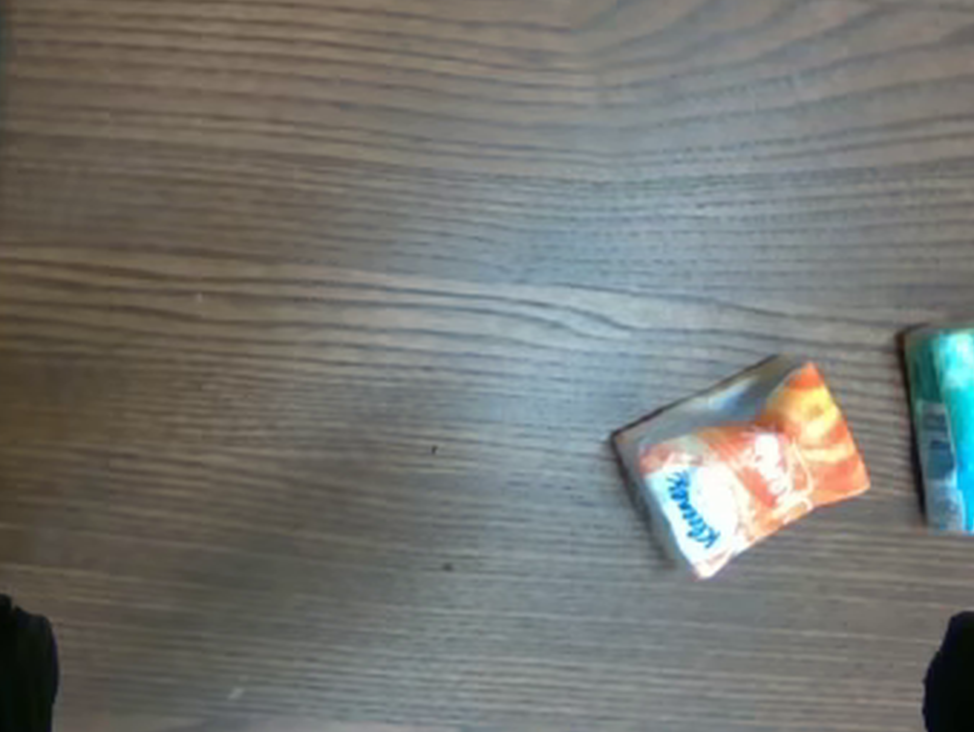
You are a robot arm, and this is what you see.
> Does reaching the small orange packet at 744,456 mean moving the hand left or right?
right
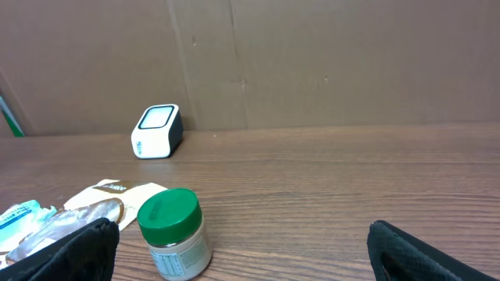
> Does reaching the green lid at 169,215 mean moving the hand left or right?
left
